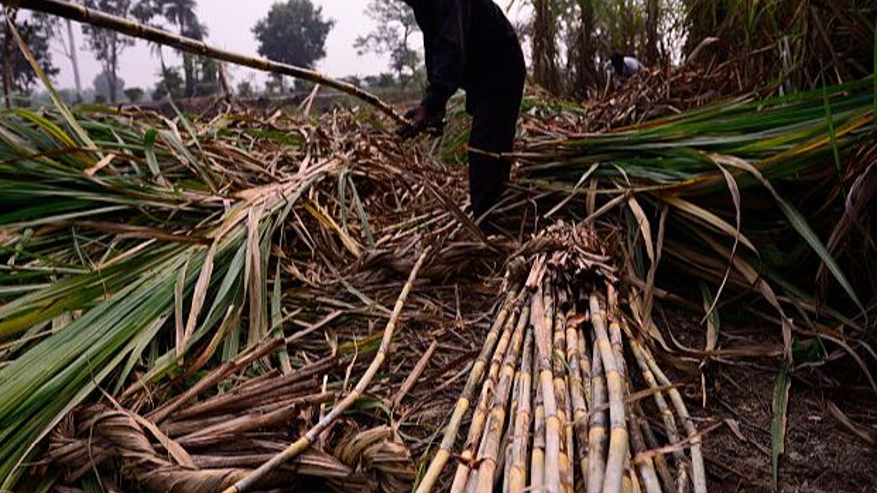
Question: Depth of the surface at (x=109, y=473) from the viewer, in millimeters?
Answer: 1507 mm.

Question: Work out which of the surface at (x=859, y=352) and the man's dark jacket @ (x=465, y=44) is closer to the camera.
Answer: The surface at (x=859, y=352).

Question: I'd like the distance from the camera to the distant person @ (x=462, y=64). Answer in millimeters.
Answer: 2937 mm.

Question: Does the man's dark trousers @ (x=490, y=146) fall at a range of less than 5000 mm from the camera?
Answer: Yep.

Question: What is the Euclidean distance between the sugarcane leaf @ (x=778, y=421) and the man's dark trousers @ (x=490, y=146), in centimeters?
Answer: 191.1 cm.

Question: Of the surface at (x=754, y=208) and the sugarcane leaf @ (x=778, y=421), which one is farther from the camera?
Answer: The surface at (x=754, y=208).

